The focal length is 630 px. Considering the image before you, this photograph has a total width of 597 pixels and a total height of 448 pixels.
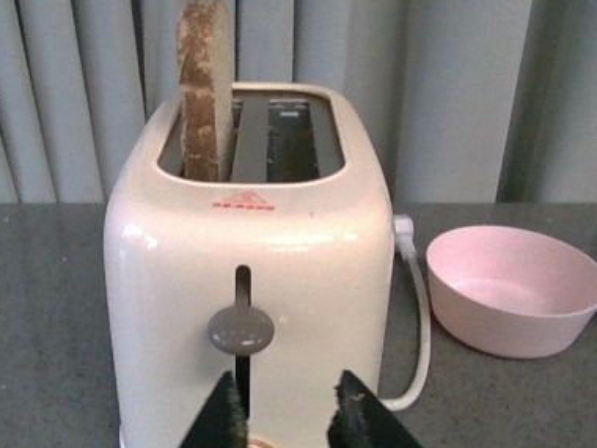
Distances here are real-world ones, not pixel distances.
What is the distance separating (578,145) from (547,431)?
1.130ft

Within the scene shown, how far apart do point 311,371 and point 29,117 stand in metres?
0.424

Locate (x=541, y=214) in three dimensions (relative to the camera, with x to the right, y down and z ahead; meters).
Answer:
(0.230, -0.008, 0.634)

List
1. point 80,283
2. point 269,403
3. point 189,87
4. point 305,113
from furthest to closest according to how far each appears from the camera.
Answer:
point 80,283
point 305,113
point 189,87
point 269,403

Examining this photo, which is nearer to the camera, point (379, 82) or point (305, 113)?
point (305, 113)

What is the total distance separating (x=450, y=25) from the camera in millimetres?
562

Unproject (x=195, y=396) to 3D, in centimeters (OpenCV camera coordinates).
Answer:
(-4.3, 7.3, 25.8)

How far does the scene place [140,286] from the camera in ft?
0.791

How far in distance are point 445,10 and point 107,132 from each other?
31.8 cm

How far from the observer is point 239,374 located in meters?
0.247

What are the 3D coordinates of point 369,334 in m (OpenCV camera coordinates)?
(0.029, 0.046, 0.264)

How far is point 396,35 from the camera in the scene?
599mm

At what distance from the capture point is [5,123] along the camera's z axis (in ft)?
1.839

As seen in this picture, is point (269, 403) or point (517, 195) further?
point (517, 195)

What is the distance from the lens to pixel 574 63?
0.601m

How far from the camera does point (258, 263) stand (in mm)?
234

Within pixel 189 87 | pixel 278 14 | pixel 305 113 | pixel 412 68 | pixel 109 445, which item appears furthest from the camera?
pixel 412 68

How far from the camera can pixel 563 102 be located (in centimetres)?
61.8

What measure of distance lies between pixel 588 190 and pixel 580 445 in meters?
0.356

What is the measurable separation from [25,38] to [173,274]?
39.6 cm

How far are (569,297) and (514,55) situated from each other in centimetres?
22.9

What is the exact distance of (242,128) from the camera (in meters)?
0.352

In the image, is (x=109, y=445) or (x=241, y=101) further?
(x=241, y=101)
